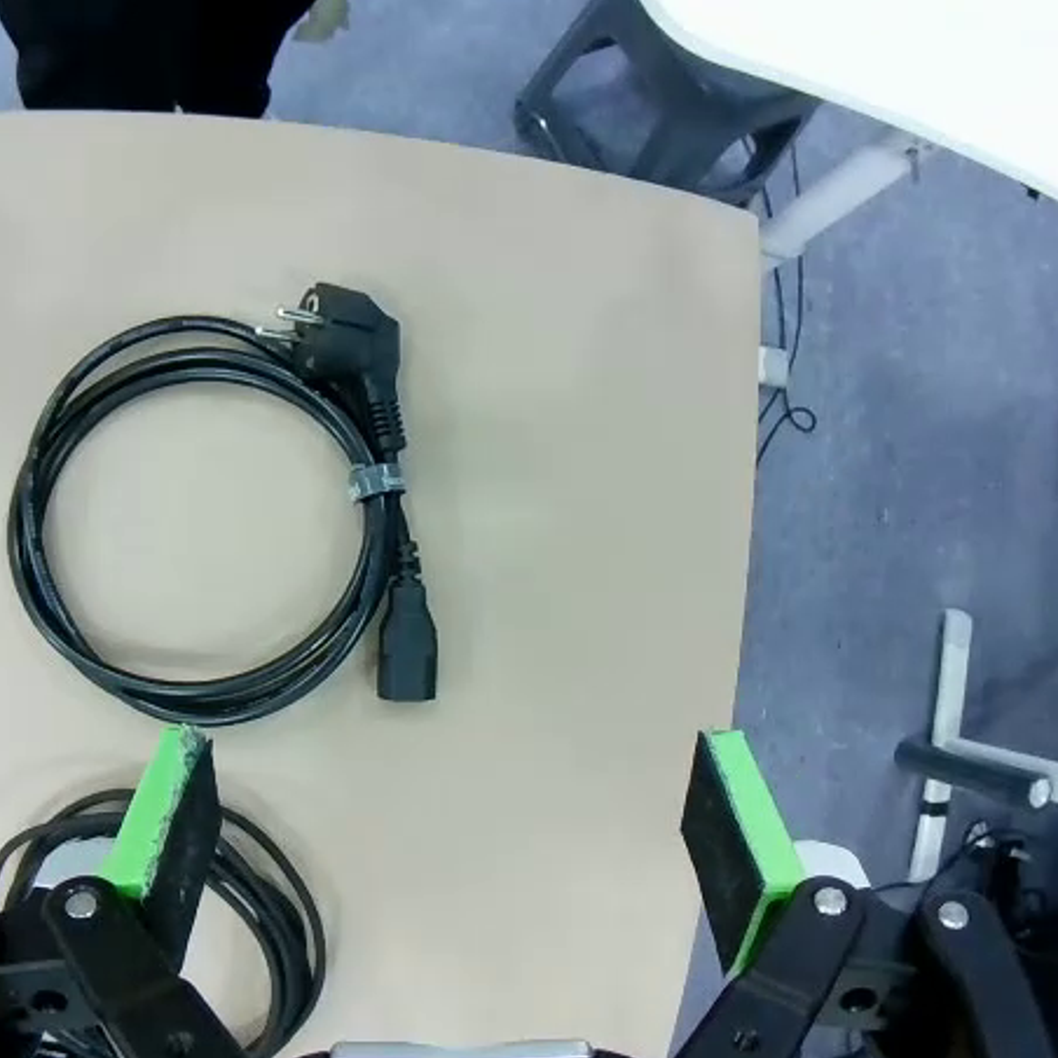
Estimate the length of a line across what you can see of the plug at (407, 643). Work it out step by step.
Real size ~ 6.1 cm
Endpoints: (407, 541), (407, 701)
Size in pixels = 701 - 541 = 160 px
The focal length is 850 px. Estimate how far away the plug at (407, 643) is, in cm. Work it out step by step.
Depth = focal length * real size / size in pixels = 850 * 6.1 / 160 = 32.4 cm
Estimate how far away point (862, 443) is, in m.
1.311
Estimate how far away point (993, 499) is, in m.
1.341
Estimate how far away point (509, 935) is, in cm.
33.0
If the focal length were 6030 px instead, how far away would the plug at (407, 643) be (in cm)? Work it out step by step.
Depth = focal length * real size / size in pixels = 6030 * 6.1 / 160 = 229.9 cm
